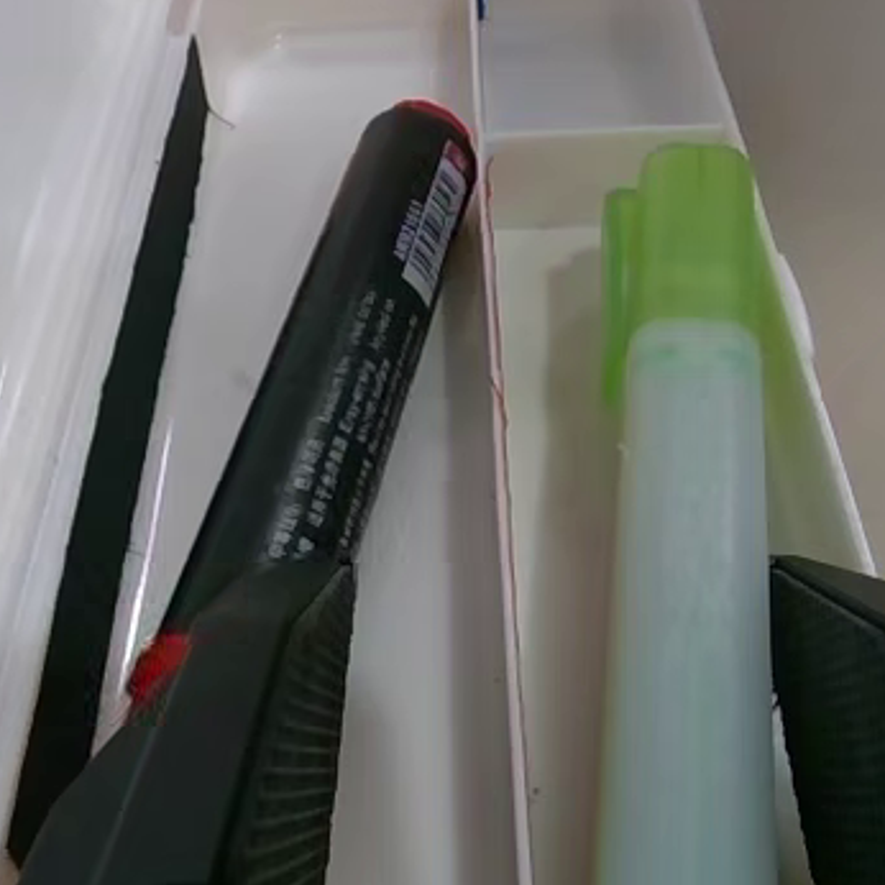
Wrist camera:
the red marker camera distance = 0.121 m
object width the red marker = 0.017 m
